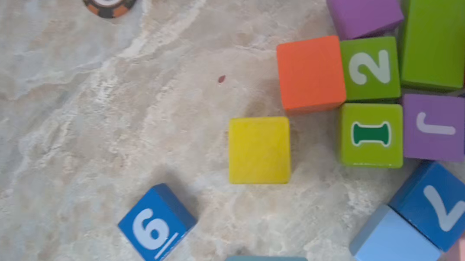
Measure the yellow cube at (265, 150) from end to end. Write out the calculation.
True size ≈ 3.0 cm
Edge pixels: (228, 150), (289, 150)
Apparent size = 289 - 228 = 61 px
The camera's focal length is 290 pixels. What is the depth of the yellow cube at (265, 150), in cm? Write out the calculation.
Depth = focal length * true size / apparent size = 290 * 3.0 / 61 = 14.3 cm
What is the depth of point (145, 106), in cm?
18.2
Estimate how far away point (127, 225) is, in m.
0.160
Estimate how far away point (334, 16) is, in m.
0.162
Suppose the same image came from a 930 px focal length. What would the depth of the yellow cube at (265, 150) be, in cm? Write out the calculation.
Depth = focal length * true size / apparent size = 930 * 3.0 / 61 = 45.7 cm
